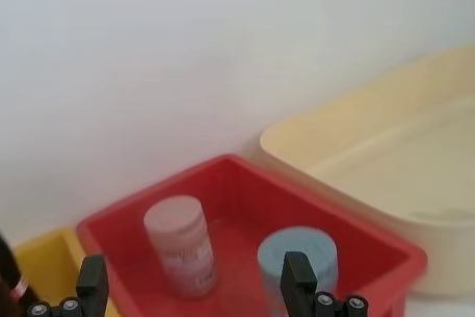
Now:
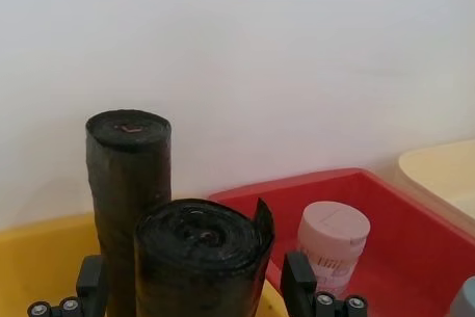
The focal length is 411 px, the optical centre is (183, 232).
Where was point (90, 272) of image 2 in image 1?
on the gripper
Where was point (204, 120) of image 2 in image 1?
[39, 162]
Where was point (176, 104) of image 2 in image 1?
[5, 158]
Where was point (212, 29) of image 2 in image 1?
[5, 91]
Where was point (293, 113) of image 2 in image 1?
[126, 130]
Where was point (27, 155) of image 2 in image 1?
out of view
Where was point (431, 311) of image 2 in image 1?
hidden
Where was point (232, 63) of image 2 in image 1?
[39, 111]
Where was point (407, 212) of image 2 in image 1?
[262, 184]
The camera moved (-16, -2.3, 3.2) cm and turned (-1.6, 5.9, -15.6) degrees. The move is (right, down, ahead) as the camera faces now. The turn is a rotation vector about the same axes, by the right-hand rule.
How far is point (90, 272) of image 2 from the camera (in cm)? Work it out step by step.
Same point in image 1: it moves with the camera, so can't triangulate
Depth ~ 16.4 cm
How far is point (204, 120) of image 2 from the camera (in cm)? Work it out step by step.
Same point in image 1: (39, 162)
Lens distortion: small
Without the rotation = (39, 162) rotated by (1.6, -5.9, 15.6) degrees = (16, 103)
Parallax in x = 16 - 204 = -188 px
Pixels from centre = 16 - 183 = -167 px
Depth = (focal length * move right - pixels from centre * move ahead) / parallax = (411 * (-16) - (-167) * 3.2) / (-188) = (-6576 - (-534.4)) / (-188) = -6041.6 / (-188) = 32.1 cm
